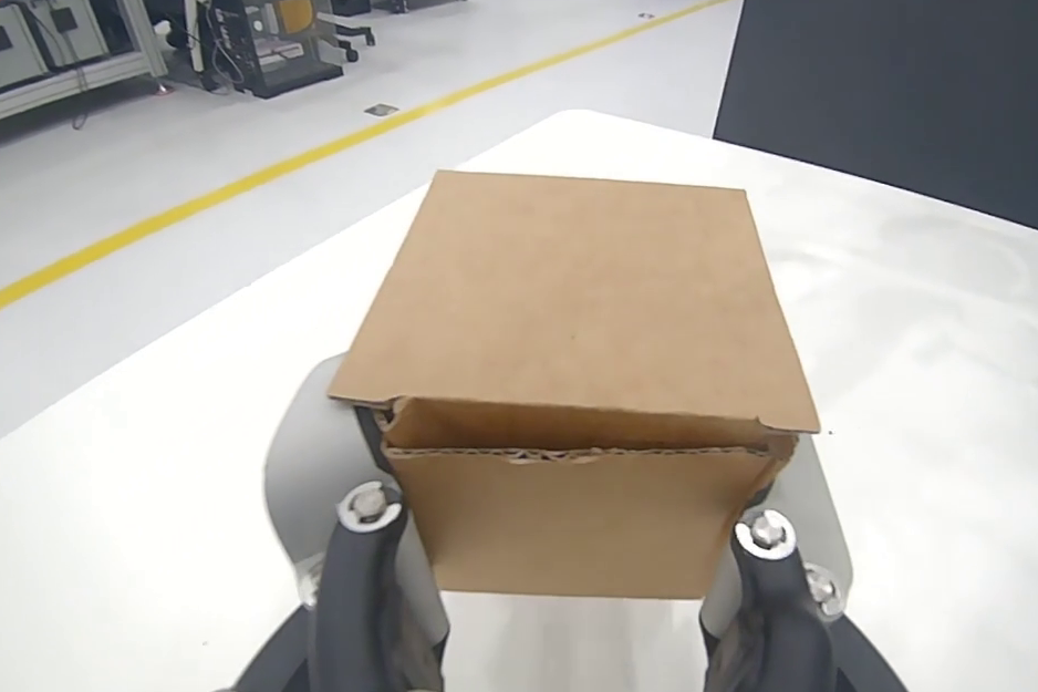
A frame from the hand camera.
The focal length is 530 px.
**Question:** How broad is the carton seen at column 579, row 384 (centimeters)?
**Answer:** 8.5

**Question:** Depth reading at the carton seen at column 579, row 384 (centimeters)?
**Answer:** 9.4

